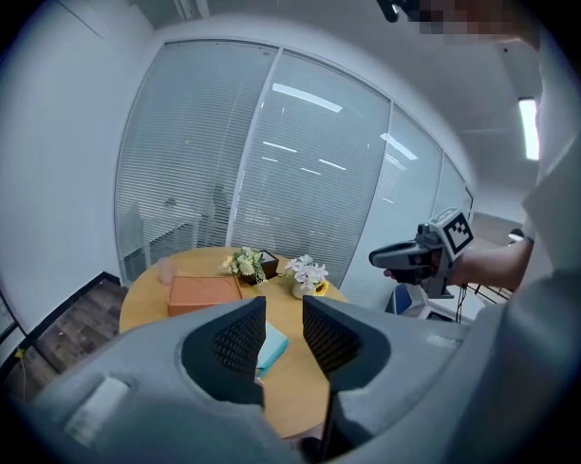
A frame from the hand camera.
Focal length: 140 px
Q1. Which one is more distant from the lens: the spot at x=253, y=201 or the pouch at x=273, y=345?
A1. It's the spot at x=253, y=201.

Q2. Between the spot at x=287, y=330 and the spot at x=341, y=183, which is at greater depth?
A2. The farther one is the spot at x=341, y=183.

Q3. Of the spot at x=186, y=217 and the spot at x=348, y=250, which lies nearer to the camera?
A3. The spot at x=186, y=217 is closest.

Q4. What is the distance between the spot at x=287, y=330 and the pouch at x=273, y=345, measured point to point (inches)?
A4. Looks like 3.7 inches.

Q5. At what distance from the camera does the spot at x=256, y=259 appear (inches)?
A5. Approximately 23.6 inches.

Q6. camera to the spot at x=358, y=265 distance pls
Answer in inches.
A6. Its depth is about 53.8 inches.

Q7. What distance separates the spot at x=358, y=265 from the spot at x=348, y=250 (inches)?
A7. My estimate is 9.2 inches.

